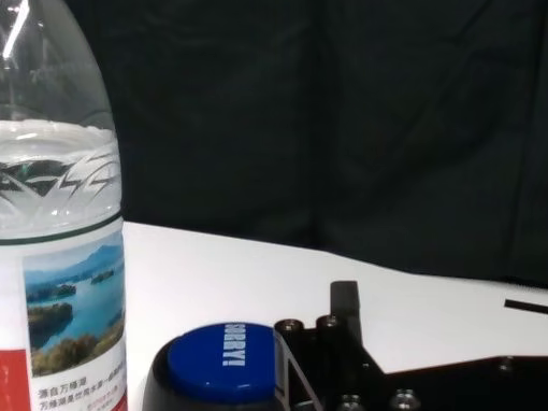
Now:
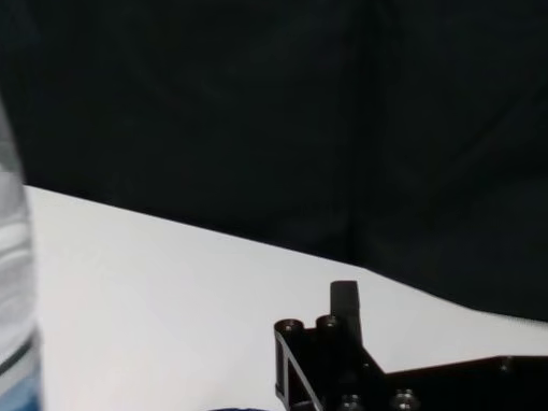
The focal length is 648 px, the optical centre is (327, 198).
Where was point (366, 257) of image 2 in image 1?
[328, 242]
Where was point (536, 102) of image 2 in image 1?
[443, 106]
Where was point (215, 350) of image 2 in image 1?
[211, 308]
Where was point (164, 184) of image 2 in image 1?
[161, 197]
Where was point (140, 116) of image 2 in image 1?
[138, 142]
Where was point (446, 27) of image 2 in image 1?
[372, 55]
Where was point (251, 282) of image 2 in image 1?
[237, 265]
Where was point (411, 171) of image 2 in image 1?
[357, 168]
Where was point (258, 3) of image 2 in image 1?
[228, 46]
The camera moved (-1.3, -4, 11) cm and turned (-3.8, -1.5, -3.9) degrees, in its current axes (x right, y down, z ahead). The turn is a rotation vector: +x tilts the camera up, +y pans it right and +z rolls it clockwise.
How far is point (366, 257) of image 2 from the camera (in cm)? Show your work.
Same point in image 1: (328, 242)
Lens distortion: small
Without the rotation = (328, 242) rotated by (3.8, 1.5, 3.9) degrees = (343, 200)
Parallax in y = 200 − 257 = -57 px
Pixels from centre = 200 − 198 = 2 px
Depth = (focal length × move down − pixels from centre × move ahead) / parallax = (648 × (-4) − 2 × 11) / (-57) = (-2592 − 22) / (-57) = -2614 / (-57) = 45.9 cm
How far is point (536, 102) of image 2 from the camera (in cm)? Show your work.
Same point in image 1: (443, 106)
Lens distortion: small
Without the rotation = (443, 106) rotated by (3.8, 1.5, 3.9) degrees = (470, 70)
Parallax in x = 470 − 536 = -66 px
Pixels from centre = 470 − 327 = 143 px
Depth = (focal length × move right − pixels from centre × move ahead) / parallax = (648 × (-1.3) − 143 × 11) / (-66) = (-842.4 − 1573) / (-66) = -2415.4 / (-66) = 36.6 cm
